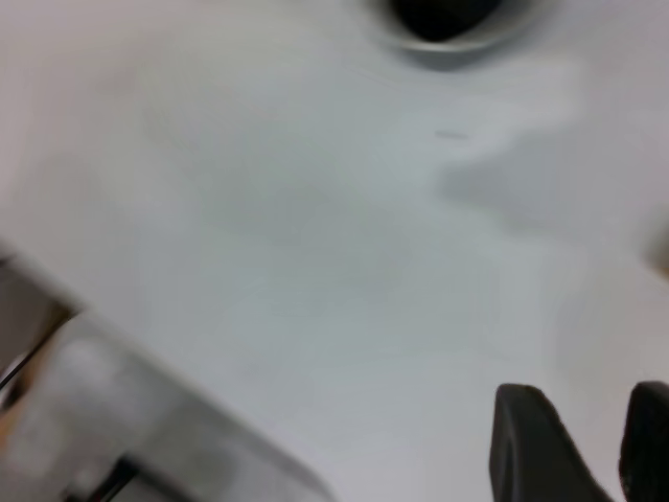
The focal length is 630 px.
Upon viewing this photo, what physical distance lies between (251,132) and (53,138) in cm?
14.1

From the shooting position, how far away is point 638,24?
332 mm

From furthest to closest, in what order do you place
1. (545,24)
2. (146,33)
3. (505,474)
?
(146,33)
(545,24)
(505,474)

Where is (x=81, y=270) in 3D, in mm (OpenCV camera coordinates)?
(-177, 10, 457)

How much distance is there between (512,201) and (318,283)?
0.133m

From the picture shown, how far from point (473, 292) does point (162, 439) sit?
10.13 inches

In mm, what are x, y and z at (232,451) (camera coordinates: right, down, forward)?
(-71, 143, 469)

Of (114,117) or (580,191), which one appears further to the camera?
(114,117)

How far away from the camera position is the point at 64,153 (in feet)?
1.426

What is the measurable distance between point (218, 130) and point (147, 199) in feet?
0.234

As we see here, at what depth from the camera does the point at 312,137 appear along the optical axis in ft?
1.287

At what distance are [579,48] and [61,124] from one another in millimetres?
326

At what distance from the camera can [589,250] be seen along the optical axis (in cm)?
37.3

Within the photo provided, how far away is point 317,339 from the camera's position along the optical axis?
1.410 ft

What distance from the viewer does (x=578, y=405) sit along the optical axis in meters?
0.403

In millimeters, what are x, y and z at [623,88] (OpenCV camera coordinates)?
(157, -90, 343)

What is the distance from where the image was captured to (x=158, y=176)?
42.4cm

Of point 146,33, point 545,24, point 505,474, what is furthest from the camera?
point 146,33

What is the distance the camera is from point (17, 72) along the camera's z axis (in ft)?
1.402

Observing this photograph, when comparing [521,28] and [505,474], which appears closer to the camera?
[505,474]

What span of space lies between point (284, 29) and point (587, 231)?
21.3 cm

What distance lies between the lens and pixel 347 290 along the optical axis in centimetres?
41.5

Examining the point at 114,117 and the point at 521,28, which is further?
the point at 114,117
